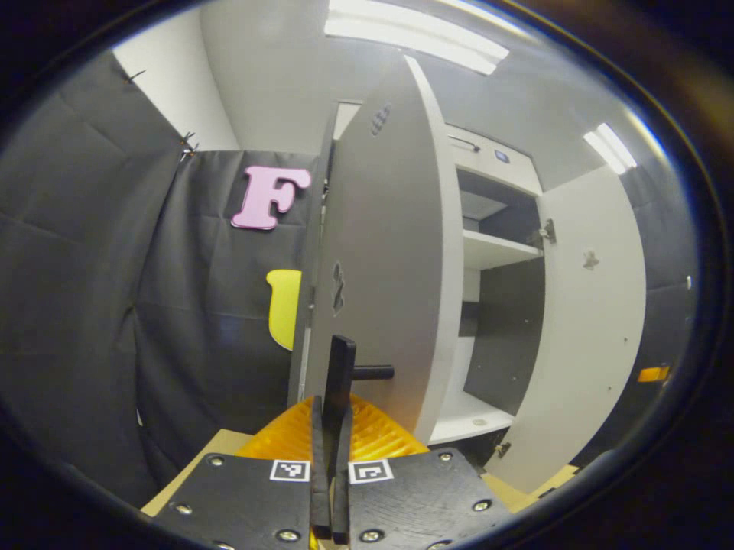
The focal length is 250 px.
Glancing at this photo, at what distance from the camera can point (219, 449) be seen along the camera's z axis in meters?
0.147

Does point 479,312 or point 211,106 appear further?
point 211,106

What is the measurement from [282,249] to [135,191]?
0.623 feet

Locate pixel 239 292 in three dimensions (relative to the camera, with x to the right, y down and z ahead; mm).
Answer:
(-131, 21, 227)

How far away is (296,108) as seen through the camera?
1.881 feet

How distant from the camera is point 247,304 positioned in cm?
22.7

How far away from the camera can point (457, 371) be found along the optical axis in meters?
0.218

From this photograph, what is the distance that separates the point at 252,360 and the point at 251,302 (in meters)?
0.069

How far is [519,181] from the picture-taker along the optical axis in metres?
0.149

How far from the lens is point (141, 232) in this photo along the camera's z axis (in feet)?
0.554

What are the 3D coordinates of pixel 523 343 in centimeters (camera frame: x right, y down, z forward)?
(12.7, 5.9, 15.8)

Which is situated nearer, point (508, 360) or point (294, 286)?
point (508, 360)

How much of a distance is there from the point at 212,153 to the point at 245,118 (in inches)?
22.24

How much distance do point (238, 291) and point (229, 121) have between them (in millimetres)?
787

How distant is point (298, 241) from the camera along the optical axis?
259mm

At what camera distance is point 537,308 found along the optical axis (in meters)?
0.151

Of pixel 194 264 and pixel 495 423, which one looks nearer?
pixel 495 423

